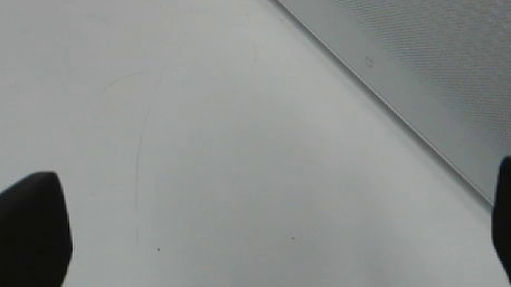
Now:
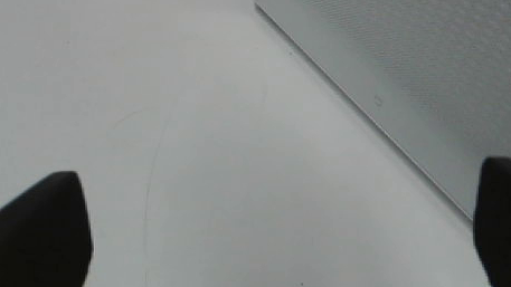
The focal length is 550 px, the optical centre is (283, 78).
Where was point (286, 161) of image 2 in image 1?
[281, 126]
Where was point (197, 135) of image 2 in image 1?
[190, 101]
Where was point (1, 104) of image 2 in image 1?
out of view
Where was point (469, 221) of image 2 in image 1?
[462, 183]
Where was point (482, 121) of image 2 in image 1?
[477, 79]
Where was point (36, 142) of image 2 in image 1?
[27, 108]
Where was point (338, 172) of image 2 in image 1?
[332, 136]
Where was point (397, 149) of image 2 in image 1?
[391, 114]
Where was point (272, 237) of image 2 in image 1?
[267, 199]
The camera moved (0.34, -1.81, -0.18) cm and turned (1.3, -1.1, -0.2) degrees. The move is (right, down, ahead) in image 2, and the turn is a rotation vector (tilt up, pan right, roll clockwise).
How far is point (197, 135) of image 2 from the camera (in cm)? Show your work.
Match in image 1: (190, 101)
Lens distortion: small
With the camera's turn undone = (190, 101) rotated by (-1.3, 1.1, 0.2) degrees = (201, 113)
Shift in y = 113 - 135 = -22 px
Pixels from centre = 113 - 78 = 35 px
Depth = (focal length * move down - pixels from centre * move ahead) / shift = (550 * (-1.81) - 35 * (-0.18)) / (-22) = (-995.5 - (-6.3)) / (-22) = -989.2 / (-22) = 45.0 cm
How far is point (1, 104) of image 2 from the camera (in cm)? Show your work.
Match in image 1: out of view, so can't triangulate
Estimated depth: about 46.8 cm
